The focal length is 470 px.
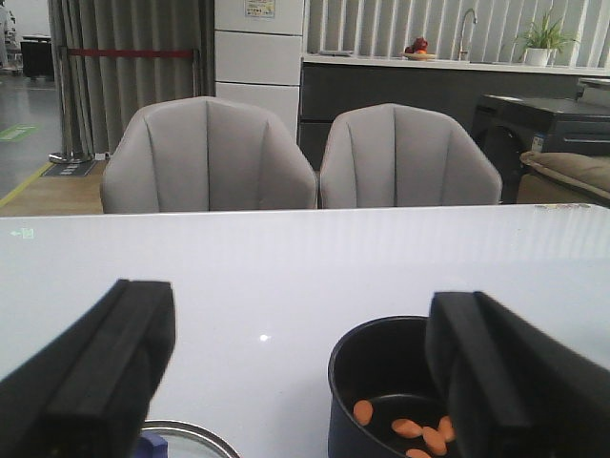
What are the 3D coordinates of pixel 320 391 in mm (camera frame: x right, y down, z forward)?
(15, 179, 458)

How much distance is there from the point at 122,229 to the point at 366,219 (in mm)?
442

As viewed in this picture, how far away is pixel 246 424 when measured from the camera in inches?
16.37

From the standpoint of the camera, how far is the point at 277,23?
3085 mm

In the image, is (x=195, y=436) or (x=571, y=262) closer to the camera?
(x=195, y=436)

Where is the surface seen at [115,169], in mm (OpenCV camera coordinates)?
(-411, -83, 1017)

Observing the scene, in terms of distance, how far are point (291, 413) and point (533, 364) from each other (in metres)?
0.389

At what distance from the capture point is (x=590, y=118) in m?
1.929

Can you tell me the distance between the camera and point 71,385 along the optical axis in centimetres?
7.4

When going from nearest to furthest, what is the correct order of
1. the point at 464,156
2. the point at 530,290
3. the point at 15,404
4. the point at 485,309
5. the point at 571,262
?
the point at 15,404
the point at 485,309
the point at 530,290
the point at 571,262
the point at 464,156

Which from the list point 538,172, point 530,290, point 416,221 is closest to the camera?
point 530,290

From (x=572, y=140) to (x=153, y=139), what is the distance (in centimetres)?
169.2

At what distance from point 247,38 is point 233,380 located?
2959mm

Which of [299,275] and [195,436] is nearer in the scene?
[195,436]

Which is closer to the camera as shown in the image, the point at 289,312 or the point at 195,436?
the point at 195,436

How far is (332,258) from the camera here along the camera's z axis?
29.24 inches

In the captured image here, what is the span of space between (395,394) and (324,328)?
13.0cm

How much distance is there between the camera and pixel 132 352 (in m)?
0.084

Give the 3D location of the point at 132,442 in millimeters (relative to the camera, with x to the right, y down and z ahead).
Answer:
(-31, 42, 85)

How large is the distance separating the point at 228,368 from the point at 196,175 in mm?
742

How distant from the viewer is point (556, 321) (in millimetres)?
608

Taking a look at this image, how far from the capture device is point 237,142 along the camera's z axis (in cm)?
116.0

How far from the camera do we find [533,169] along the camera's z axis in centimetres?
187.4
